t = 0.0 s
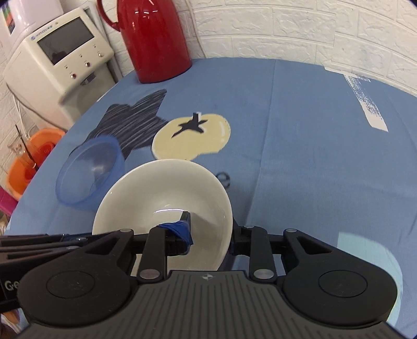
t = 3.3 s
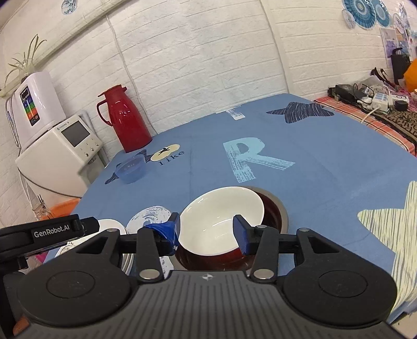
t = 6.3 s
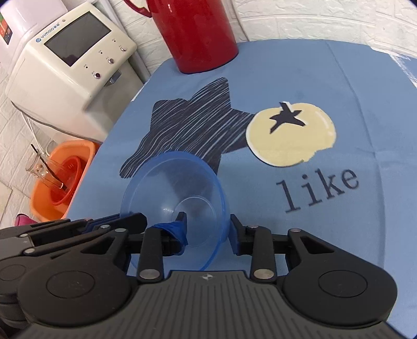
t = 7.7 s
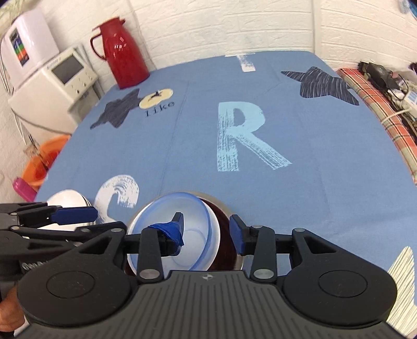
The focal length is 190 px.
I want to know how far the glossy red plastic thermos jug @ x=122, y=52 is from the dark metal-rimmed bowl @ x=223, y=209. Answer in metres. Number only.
0.68
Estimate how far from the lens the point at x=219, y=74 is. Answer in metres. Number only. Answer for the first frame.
0.36
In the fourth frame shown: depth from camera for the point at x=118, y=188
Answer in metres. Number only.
0.33
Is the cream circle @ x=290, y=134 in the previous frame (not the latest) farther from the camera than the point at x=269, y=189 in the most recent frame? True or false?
false
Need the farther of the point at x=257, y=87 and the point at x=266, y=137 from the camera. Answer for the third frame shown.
point at x=257, y=87
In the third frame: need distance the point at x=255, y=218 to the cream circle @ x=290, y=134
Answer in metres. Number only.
0.10
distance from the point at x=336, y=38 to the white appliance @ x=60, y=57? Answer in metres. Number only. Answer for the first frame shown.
0.66
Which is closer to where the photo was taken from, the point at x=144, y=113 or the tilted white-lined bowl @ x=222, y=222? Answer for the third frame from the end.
tilted white-lined bowl @ x=222, y=222
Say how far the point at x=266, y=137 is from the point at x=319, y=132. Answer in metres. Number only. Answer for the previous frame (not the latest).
0.06
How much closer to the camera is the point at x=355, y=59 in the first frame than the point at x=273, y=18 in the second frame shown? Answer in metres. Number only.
0.36
